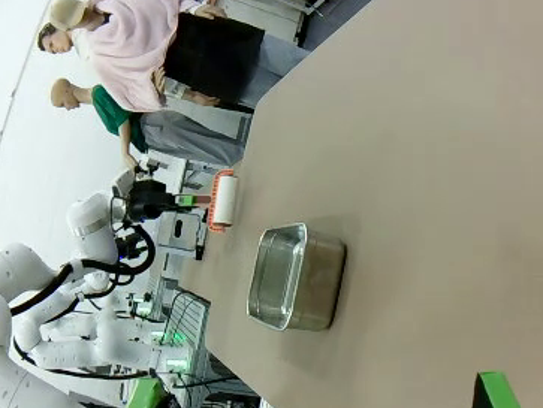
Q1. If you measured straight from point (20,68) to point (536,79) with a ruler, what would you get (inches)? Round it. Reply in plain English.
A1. Somewhere around 184 inches.

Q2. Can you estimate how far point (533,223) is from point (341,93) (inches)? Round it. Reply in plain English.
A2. The distance is about 18 inches.

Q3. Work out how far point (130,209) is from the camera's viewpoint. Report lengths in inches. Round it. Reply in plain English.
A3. Looks like 49 inches.

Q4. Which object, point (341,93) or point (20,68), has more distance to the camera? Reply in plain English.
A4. Point (20,68), it's more distant.

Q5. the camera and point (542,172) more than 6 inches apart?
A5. Yes.

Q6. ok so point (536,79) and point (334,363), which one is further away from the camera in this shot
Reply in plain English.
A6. Point (334,363) is further away.

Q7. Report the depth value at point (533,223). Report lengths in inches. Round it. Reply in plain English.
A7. I'd estimate 14 inches.

